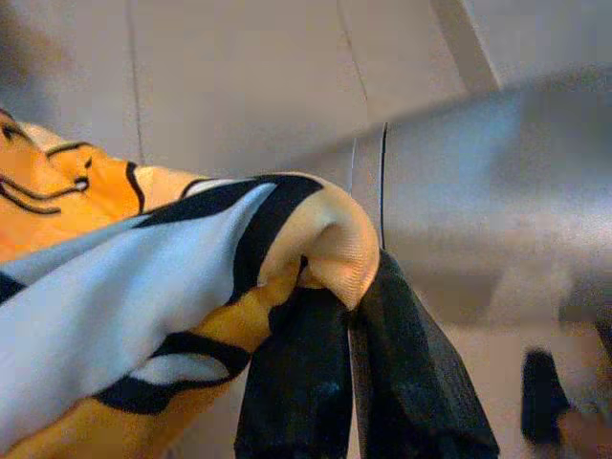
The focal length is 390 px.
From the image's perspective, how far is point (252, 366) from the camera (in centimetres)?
6.5

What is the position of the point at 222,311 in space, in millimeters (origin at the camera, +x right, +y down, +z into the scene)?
(-14, 13, 64)

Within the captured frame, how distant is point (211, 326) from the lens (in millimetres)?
64

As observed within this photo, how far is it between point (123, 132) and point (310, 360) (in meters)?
0.696

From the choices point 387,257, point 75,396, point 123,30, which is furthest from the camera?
point 123,30

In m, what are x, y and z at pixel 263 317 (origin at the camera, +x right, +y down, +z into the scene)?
(-0.008, 0.015, 0.066)

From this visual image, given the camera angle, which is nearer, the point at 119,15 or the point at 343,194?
the point at 343,194

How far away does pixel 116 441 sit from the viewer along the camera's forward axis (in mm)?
60

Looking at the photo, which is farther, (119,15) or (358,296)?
(119,15)

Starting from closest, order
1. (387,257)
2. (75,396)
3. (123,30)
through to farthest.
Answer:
(75,396), (387,257), (123,30)

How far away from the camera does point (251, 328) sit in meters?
0.065

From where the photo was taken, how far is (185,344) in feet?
0.207

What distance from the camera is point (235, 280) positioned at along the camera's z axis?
6.3 centimetres

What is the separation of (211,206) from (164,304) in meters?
0.018

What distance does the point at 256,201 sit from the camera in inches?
2.61

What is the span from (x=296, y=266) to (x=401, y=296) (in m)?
0.020

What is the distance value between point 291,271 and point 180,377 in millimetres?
25

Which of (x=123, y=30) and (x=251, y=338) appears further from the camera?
(x=123, y=30)

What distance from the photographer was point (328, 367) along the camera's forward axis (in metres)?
0.060

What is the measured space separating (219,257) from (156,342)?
16 millimetres

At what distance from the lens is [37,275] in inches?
2.45

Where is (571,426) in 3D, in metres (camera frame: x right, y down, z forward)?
(0.560, 0.420, 0.822)
